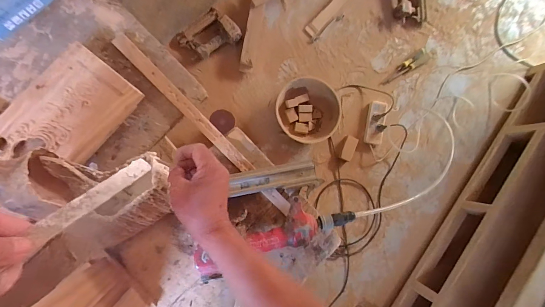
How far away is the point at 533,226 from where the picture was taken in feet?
2.90

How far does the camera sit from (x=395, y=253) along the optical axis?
1.27m

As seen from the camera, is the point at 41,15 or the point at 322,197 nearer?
the point at 41,15

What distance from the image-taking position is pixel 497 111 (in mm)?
1288

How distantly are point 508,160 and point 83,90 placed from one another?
4.717 feet

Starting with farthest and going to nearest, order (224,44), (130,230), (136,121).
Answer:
(224,44)
(136,121)
(130,230)

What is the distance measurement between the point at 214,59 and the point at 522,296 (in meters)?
1.31

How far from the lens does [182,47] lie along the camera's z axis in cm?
116.9

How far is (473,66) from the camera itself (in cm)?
132.2

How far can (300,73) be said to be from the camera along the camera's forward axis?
1.25 meters

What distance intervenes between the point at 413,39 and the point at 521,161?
0.66m

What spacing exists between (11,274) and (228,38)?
1.07m

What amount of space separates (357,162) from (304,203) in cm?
79.4

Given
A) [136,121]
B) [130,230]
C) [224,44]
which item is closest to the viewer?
[130,230]

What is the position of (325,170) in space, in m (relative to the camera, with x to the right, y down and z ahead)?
(0.238, 0.076, 1.260)

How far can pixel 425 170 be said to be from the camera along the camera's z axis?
1271 millimetres

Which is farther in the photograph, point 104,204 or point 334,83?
point 334,83

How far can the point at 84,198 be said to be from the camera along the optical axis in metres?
0.35

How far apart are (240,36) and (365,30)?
575 millimetres

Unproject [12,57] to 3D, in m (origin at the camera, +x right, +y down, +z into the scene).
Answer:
(-0.429, -0.158, 0.467)

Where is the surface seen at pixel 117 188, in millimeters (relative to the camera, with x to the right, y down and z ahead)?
(-208, 47, 381)

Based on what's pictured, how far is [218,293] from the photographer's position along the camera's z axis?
1.663 ft

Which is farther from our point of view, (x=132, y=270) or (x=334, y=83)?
(x=334, y=83)
